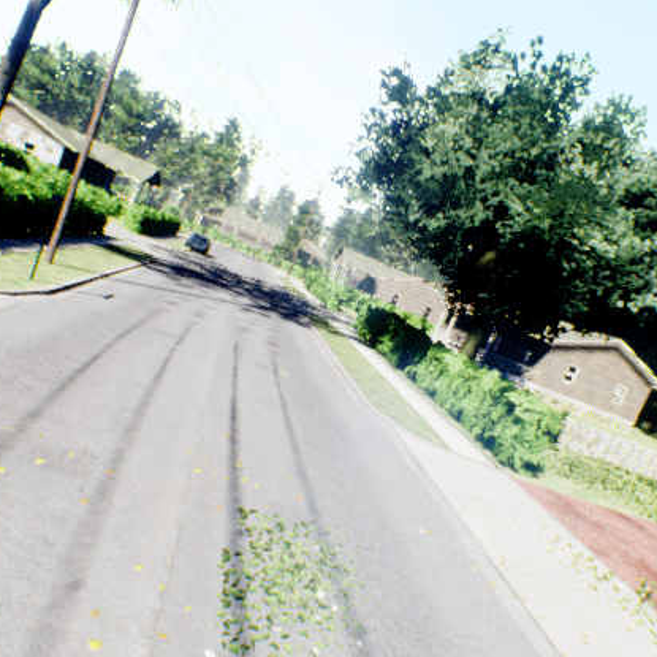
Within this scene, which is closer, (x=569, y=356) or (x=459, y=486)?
(x=459, y=486)

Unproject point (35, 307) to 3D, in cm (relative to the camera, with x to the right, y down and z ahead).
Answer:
(-641, -43, 1180)

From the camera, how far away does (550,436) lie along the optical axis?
1350 centimetres

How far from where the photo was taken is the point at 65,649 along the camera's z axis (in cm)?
379

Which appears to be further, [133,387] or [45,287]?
[45,287]

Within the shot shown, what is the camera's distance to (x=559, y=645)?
604 centimetres

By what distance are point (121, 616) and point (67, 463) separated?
250cm

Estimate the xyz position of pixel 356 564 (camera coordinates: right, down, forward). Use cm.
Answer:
(38, 296, 625)

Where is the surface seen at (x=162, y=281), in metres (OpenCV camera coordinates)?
(-7.19, -2.04, 23.02)

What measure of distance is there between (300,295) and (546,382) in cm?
2193

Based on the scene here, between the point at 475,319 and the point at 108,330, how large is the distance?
14.7 m

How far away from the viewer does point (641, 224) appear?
43806mm

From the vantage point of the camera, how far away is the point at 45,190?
20909mm

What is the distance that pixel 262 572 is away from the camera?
208 inches

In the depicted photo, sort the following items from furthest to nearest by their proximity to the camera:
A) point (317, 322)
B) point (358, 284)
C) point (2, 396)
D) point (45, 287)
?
point (358, 284), point (317, 322), point (45, 287), point (2, 396)

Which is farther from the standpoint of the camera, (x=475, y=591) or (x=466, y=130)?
(x=466, y=130)

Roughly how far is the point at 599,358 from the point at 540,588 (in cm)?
3578

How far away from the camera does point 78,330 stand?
11393 mm

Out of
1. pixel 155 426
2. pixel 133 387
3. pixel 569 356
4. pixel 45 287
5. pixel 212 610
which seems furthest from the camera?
pixel 569 356

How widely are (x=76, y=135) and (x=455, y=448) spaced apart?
6480 cm

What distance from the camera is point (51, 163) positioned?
47.6m

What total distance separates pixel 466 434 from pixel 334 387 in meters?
4.41

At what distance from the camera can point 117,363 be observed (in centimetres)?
1025
